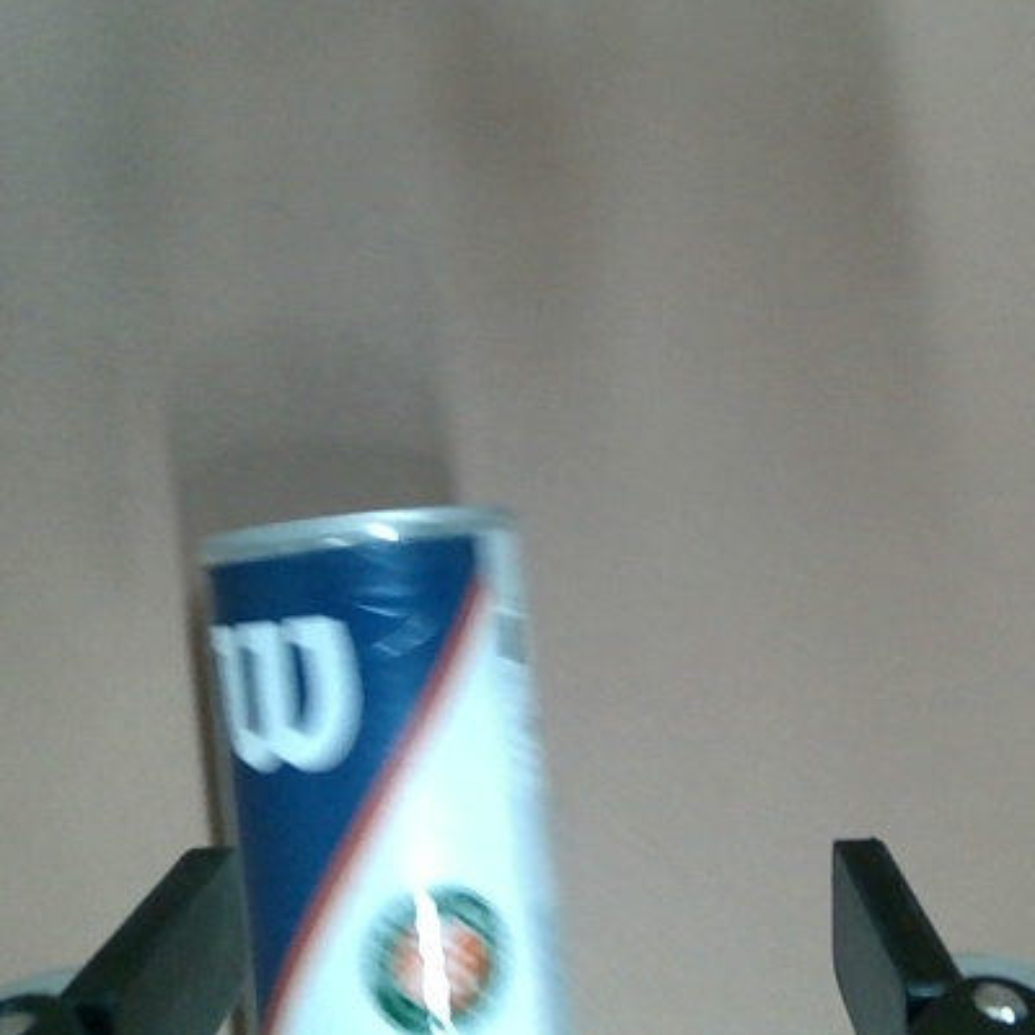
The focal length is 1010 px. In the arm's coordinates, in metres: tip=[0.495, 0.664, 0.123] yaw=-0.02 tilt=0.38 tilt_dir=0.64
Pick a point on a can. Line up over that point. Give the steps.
Can: pixel (368, 635)
Spot straight below the gripper: (477, 801)
Gap right in the image ≈ -0.024 m
Gap up in the image ≈ 0.037 m
Image right, in the arm's axes = (cos(yaw), sin(yaw)) = (cos(-0.02), sin(-0.02)) = (1.000, -0.020)
Image up, in the arm's axes = (-sin(yaw), cos(yaw)) = (0.020, 1.000)
Move = gap right × image right + gap up × image up = -0.024 × (1.000, -0.020) + 0.037 × (0.020, 1.000) = (-0.023, 0.037) m
Target = tip + move = (0.495, 0.664) + (-0.023, 0.037) = (0.472, 0.701) m
Distance to move = √((-0.023)² + 0.037²) = 0.044 m
Lined up before moving (within 0.02 m)? 0.044 ≥ 0.02, so no
